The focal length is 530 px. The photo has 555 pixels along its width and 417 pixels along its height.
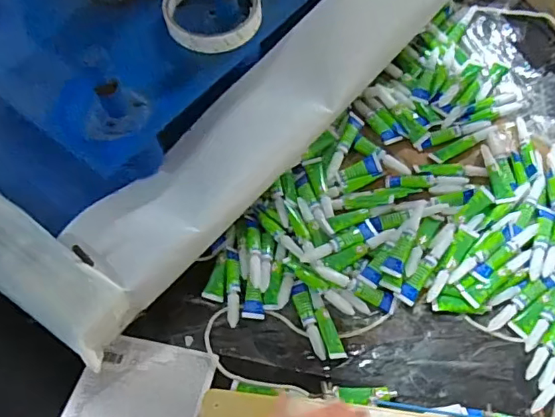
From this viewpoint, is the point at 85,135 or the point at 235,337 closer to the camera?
the point at 85,135

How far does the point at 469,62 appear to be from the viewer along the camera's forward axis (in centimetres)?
61.8

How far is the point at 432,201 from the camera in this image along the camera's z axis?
1.741ft

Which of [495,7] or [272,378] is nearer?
[272,378]

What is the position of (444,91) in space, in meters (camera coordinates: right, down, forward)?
(0.185, -0.128, 0.597)

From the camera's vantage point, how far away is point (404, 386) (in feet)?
1.51

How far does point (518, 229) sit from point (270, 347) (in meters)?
0.27

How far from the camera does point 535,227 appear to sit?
0.51 metres

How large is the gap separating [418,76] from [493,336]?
30.1cm

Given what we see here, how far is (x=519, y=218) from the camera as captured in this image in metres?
0.51

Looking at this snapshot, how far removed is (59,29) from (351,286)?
13.96 inches

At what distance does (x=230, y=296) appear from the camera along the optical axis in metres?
0.50

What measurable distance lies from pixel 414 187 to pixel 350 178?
66 mm

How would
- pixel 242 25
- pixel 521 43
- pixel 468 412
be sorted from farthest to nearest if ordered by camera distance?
pixel 521 43 > pixel 242 25 > pixel 468 412

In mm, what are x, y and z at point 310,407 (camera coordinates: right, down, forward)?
(25, 148, 380)

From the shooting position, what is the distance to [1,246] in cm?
45.5

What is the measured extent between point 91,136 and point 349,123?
270mm

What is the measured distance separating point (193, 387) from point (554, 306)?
1.104ft

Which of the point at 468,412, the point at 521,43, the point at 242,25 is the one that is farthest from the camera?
the point at 521,43

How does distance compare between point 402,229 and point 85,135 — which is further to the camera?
point 402,229

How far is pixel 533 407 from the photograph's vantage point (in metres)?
0.44

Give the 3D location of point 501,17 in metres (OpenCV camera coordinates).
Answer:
(0.276, -0.232, 0.670)

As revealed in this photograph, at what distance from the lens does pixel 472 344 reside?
0.48 metres
